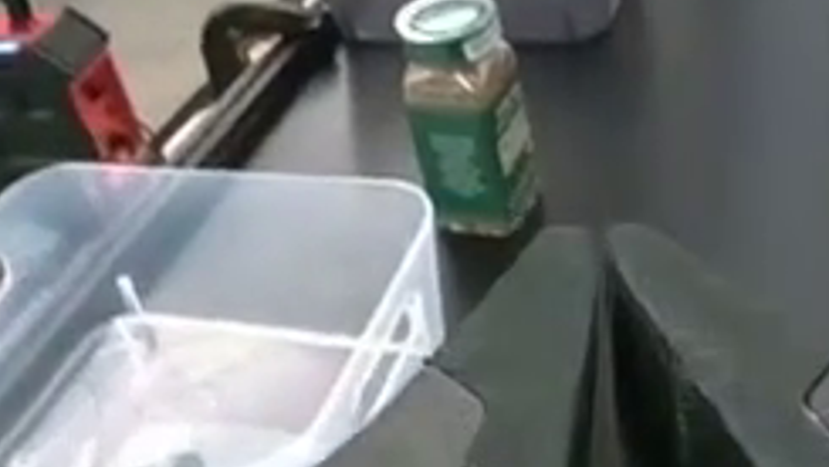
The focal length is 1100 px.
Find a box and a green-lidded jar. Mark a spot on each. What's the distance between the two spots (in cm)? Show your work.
Box: at (167, 323), depth ≈ 49.6 cm
Green-lidded jar: at (468, 120), depth ≈ 47.7 cm
Offset in the image plane ≈ 16.6 cm
Depth offset = 49.6 − 47.7 = 1.9 cm
Distance = √(offset in the image plane² + depth offset²) = √(16.6² + 1.9²) = 16.7 cm
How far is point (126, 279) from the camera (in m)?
0.496
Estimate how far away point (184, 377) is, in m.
0.466
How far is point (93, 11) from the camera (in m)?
2.968
